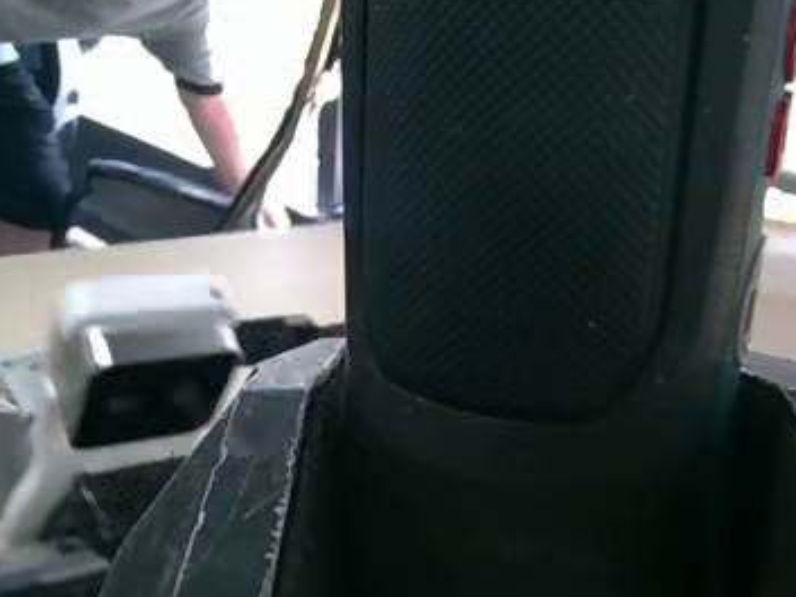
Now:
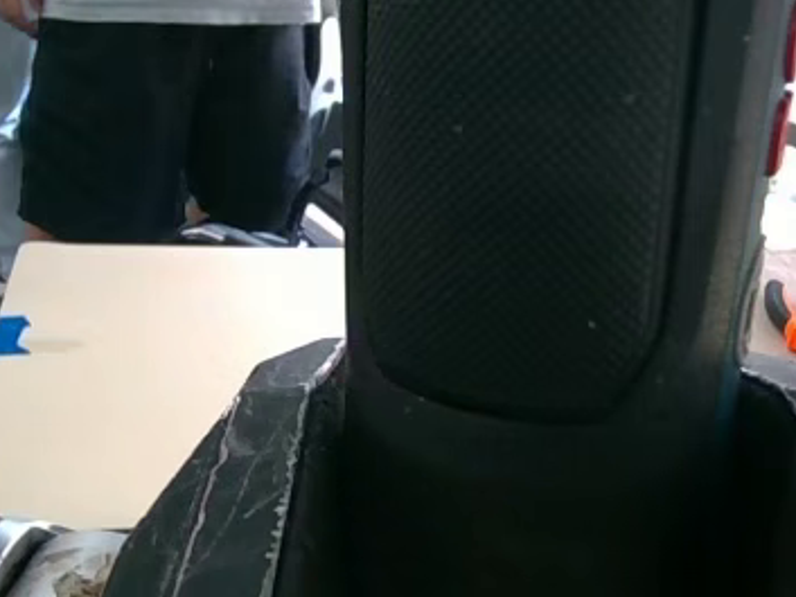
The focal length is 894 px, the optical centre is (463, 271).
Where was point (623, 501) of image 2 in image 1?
on the gripper
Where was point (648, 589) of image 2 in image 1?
on the gripper
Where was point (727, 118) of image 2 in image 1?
on the gripper
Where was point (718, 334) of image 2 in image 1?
on the gripper
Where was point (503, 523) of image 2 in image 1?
on the gripper
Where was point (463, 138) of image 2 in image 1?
on the gripper
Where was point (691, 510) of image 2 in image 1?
on the gripper
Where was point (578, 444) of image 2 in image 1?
on the gripper
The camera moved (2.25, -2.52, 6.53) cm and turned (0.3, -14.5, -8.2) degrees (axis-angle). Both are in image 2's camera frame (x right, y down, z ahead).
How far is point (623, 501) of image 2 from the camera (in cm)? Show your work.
Same point in image 1: it moves with the camera, so can't triangulate
Depth ≈ 7.0 cm
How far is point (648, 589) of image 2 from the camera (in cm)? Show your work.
Same point in image 1: it moves with the camera, so can't triangulate
Depth ≈ 7.4 cm
